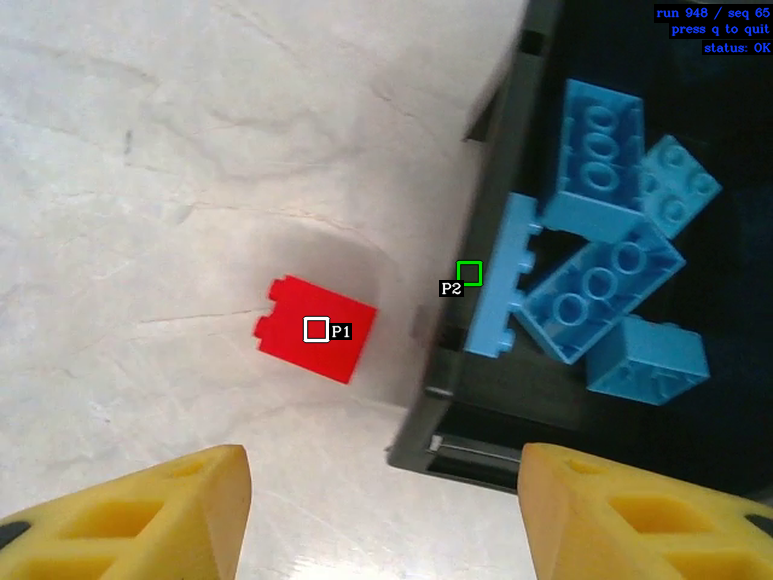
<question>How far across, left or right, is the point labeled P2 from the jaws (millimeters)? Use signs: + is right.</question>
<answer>25</answer>
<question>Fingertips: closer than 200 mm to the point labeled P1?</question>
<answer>yep</answer>
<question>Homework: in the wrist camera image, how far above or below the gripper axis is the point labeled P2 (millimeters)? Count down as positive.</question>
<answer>-17</answer>
